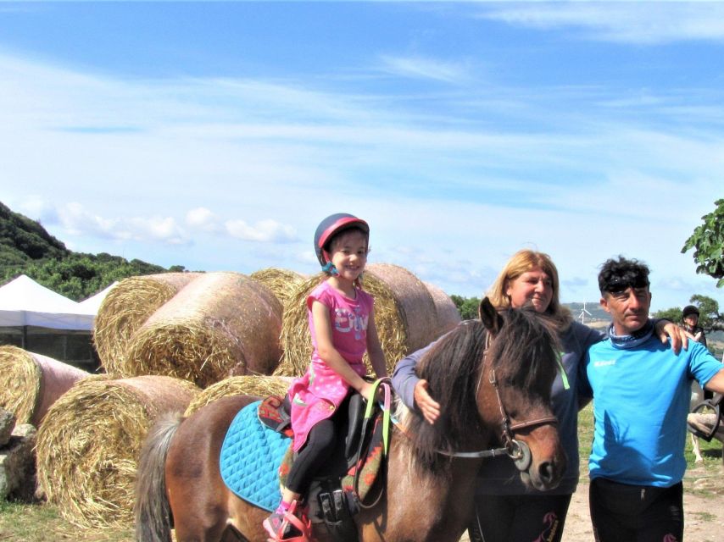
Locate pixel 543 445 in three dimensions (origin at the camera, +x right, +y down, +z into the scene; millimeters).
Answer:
(640, 616, 2676)

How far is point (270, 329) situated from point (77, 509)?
7.97 ft

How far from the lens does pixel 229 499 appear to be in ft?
12.2

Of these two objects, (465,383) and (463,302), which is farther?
(463,302)

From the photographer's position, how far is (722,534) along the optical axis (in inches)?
228

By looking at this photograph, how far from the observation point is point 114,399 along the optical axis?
6.45 meters

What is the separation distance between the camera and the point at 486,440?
9.75ft

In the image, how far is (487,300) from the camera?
283 cm

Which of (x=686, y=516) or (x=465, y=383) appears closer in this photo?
(x=465, y=383)

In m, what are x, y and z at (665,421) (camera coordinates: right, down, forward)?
(1.25, 0.62, 3.13)

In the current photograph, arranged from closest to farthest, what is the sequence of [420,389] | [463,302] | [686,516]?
[420,389] < [686,516] < [463,302]

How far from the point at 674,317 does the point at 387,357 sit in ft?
41.5

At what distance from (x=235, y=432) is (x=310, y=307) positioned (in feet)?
2.82

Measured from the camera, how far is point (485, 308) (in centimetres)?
284

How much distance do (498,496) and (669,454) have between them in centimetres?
73

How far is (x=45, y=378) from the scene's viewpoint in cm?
849

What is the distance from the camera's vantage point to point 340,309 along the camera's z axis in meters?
3.35

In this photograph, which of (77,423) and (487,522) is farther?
(77,423)

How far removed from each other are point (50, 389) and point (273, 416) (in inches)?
228

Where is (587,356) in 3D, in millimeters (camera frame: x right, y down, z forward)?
(1010, 382, 3393)

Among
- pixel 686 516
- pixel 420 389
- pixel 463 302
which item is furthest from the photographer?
pixel 463 302

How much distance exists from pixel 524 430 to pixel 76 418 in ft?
16.5

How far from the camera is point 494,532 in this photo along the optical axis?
3248 mm
